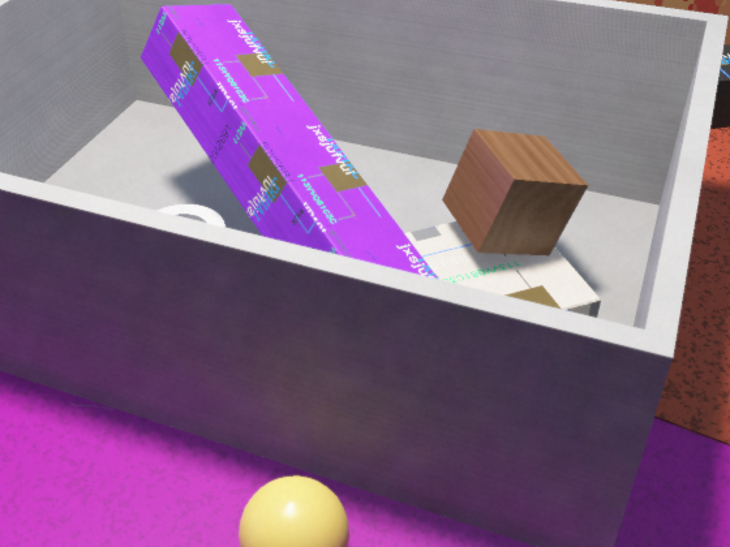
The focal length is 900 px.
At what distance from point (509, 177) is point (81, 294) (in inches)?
7.86

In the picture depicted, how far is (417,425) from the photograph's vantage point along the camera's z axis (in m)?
0.351

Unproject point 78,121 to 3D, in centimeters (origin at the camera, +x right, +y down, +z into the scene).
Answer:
(-18.6, -9.9, 57.9)

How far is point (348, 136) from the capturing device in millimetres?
592

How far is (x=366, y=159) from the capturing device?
58.0cm

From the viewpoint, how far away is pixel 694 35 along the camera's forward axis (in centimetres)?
47.3

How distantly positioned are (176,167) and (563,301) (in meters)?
0.267

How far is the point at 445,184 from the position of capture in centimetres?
55.9

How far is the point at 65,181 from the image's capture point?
1.840 feet

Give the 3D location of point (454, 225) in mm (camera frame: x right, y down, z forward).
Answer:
(47, -25, 483)

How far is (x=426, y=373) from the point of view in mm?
331

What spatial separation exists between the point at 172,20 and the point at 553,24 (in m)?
0.206

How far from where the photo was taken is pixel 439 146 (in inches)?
22.50

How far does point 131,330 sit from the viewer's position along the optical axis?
381mm

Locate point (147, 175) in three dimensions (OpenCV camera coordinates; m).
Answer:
(-0.138, -0.062, 0.566)

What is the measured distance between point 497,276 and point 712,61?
0.143 m
